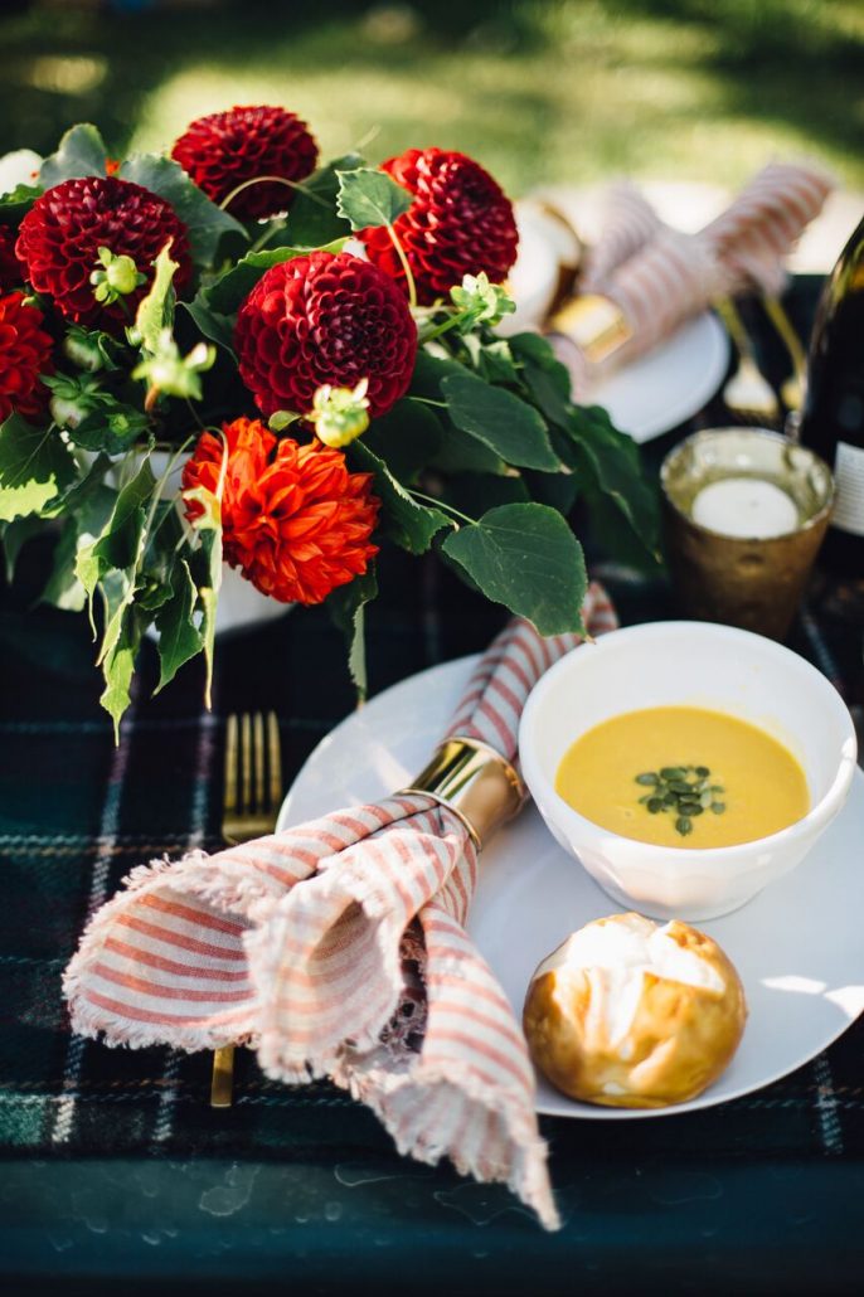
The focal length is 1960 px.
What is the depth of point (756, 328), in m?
1.11
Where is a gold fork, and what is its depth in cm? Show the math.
Location: (246, 821)
Edges: (218, 1106), (257, 712)
Size in the image = √((257 − 218)² + (1106 − 712)²) = 396 px
True size ≈ 16.9 cm
Distance from the camera = focal length × true size ÷ size in the image = 1960 × 16.9 ÷ 396 = 83.6 cm
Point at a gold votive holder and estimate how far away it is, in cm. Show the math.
Location: (738, 558)
Edges: (743, 428), (743, 628)
Size in the image = 628 − 428 = 200 px
True size ≈ 9.1 cm
Distance from the camera = focal length × true size ÷ size in the image = 1960 × 9.1 ÷ 200 = 89.2 cm
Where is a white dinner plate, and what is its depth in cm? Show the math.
Location: (641, 379)
Edges: (519, 257), (700, 407)
Size in the image = √((700 − 519)² + (407 − 257)²) = 235 px
True size ≈ 12.4 cm
Distance from the camera = focal length × true size ÷ size in the image = 1960 × 12.4 ÷ 235 = 103.4 cm
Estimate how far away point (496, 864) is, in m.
0.80
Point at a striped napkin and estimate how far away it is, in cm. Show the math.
Location: (344, 953)
Edges: (79, 1031), (613, 621)
Size in the image = √((613 − 79)² + (1031 − 621)²) = 673 px
True size ≈ 24.7 cm
Distance from the camera = focal length × true size ÷ size in the image = 1960 × 24.7 ÷ 673 = 71.9 cm
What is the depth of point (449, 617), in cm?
94.2
